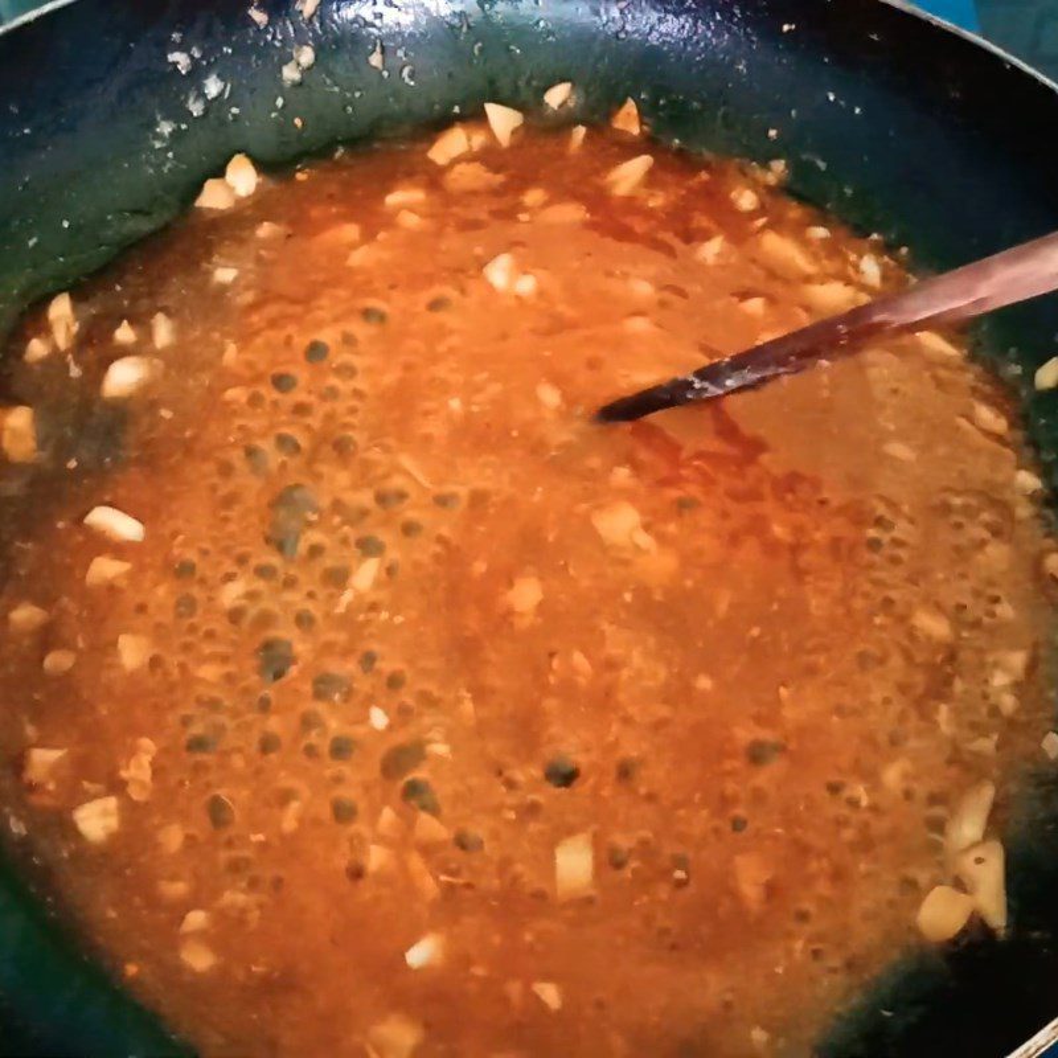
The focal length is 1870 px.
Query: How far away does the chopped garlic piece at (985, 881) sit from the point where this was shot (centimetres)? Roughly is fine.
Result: 33 centimetres
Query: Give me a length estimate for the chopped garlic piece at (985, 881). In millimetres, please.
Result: 16 millimetres
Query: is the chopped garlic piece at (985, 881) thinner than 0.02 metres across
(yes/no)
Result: Yes
